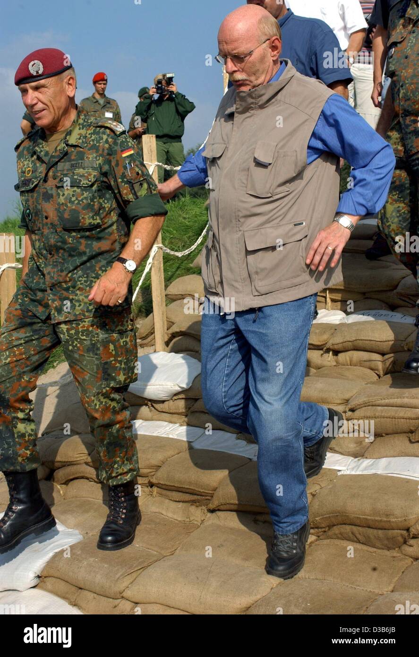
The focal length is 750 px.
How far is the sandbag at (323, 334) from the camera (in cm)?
458.6
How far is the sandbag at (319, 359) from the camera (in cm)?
457.0
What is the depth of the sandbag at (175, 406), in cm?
432.4
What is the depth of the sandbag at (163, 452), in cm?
381.6
